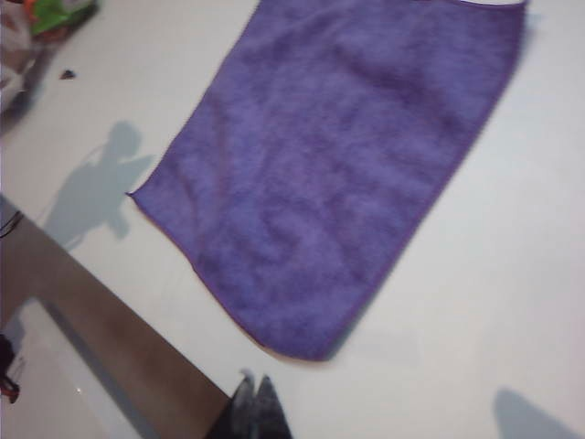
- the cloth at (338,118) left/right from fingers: 3.7 cm right
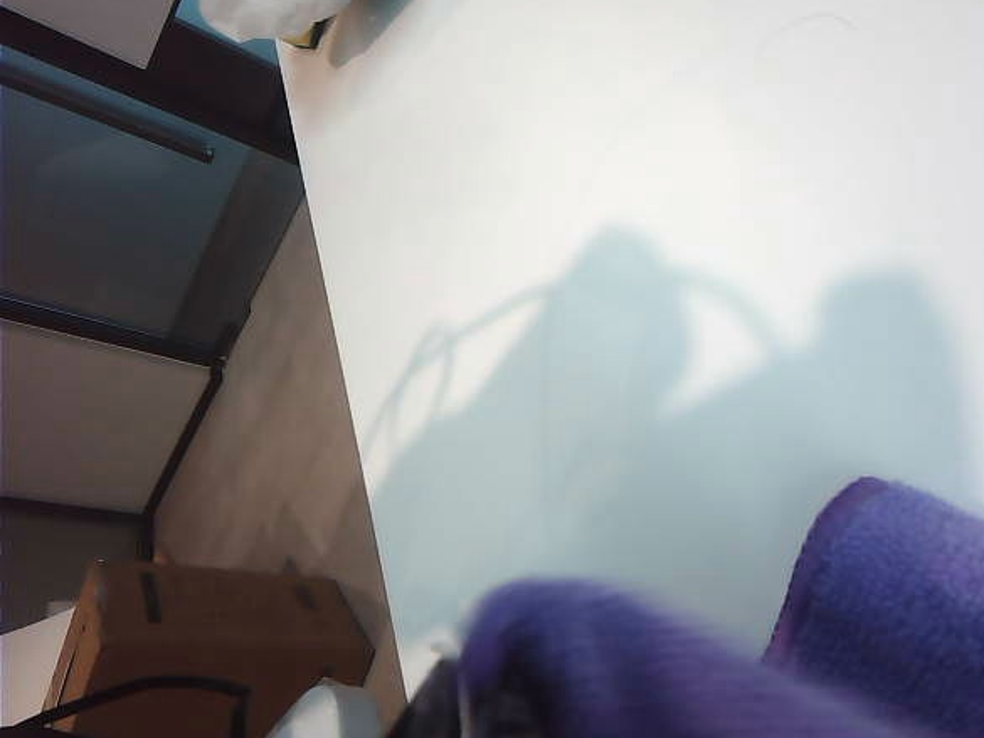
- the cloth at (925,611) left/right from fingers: 7.2 cm right
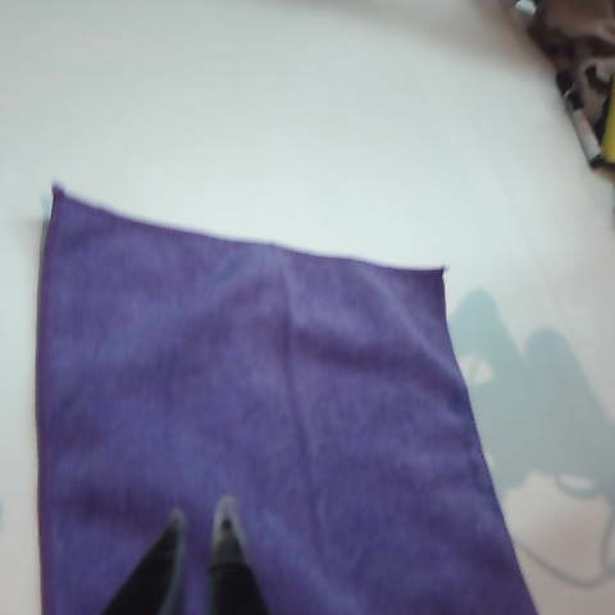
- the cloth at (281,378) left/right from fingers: 2.2 cm right
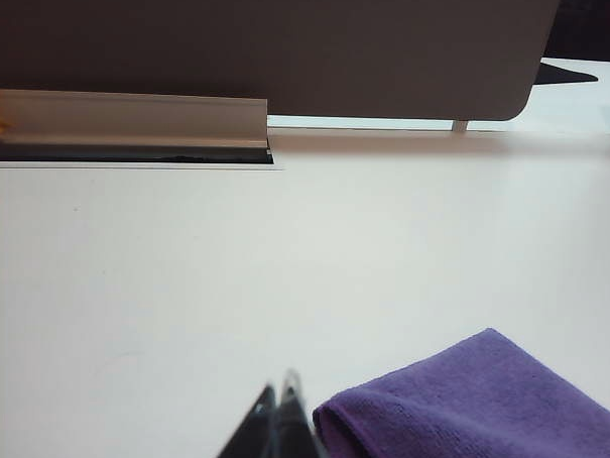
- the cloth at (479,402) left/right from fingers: 9.6 cm right
